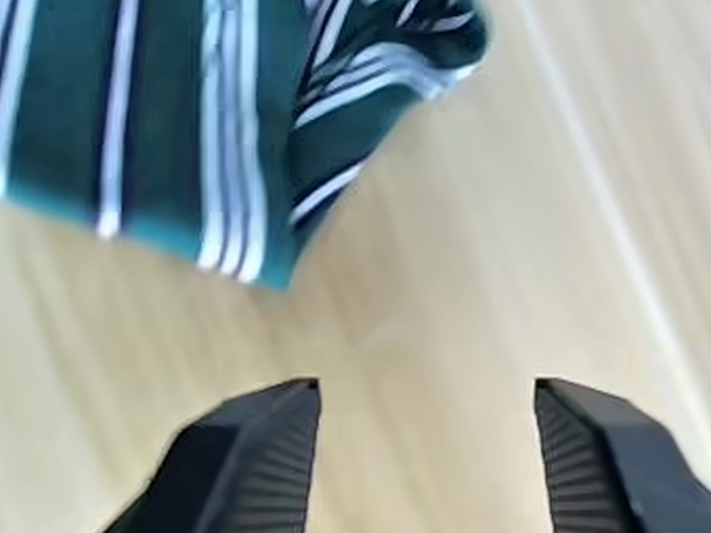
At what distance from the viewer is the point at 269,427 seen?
0.250ft

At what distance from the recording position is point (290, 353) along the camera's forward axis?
0.141 m

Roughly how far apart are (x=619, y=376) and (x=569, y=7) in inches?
5.15

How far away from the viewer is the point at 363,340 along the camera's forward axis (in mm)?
151

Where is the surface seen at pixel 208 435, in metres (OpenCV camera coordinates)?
(-0.017, 0.020, 0.072)

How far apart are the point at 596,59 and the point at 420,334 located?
0.133 metres

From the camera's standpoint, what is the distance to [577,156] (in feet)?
0.691

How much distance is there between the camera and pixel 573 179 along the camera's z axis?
206 millimetres

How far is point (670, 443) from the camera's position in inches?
2.68

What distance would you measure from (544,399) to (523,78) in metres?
0.132

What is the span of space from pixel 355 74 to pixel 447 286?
0.191ft

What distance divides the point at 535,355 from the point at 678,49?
6.30 inches

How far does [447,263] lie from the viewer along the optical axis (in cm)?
17.0

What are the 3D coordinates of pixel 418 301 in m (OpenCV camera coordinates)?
(0.016, 0.009, 0.162)

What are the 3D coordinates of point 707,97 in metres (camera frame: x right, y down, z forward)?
(0.140, -0.066, 0.262)

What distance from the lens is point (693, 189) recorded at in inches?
9.33

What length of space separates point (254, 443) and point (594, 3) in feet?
0.749

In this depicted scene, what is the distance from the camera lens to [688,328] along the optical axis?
0.210 m
